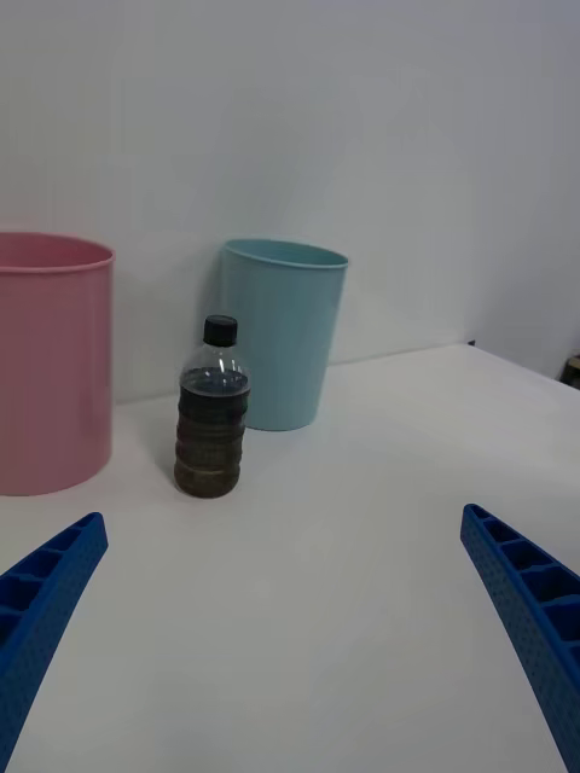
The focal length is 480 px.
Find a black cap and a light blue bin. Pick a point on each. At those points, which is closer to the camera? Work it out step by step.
Black cap: at (216, 329), depth ≈ 42.9 cm
Light blue bin: at (284, 309), depth ≈ 55.8 cm
Compare the depths: 42.9 < 55.8
Closer to the camera: black cap
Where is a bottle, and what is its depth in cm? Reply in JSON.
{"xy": [214, 390], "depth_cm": 43.8}
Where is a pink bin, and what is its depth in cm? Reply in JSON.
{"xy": [54, 309], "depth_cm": 39.1}
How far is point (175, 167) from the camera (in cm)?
54.3
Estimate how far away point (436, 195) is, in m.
0.82
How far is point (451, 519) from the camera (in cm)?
50.0
